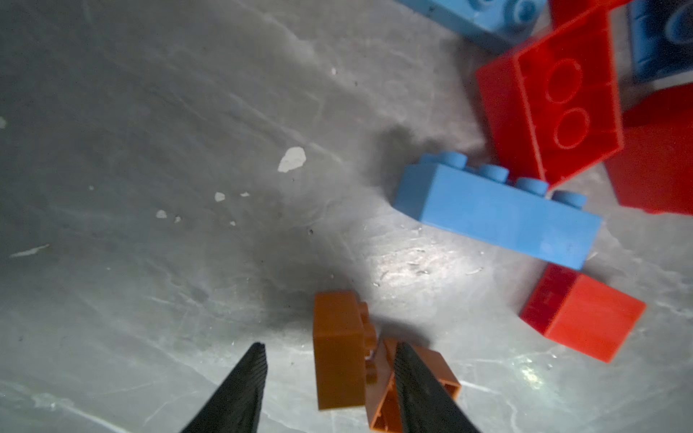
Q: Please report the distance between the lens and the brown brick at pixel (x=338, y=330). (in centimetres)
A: Estimated at 9cm.
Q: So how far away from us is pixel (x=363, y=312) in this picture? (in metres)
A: About 0.11m.
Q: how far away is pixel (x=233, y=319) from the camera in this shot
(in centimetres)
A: Approximately 12cm.
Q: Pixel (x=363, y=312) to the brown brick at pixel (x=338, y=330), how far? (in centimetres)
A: Best guess: 2cm.
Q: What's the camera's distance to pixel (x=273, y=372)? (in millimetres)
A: I'd say 125mm.
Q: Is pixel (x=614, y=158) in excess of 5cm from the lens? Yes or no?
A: Yes.
